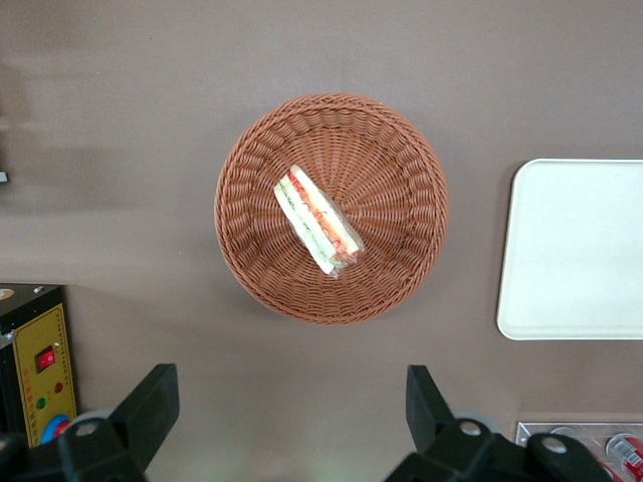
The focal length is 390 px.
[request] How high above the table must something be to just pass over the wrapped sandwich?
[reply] Its top is 5.1 inches up.
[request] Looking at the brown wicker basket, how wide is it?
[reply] Approximately 11.4 inches.
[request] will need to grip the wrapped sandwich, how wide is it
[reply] Best guess: 2.2 inches.
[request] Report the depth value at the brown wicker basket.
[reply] It's roughly 20.4 inches from the lens.
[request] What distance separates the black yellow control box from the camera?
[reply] The black yellow control box sits about 19.8 inches away.
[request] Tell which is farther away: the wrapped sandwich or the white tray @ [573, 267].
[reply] Probably the white tray.
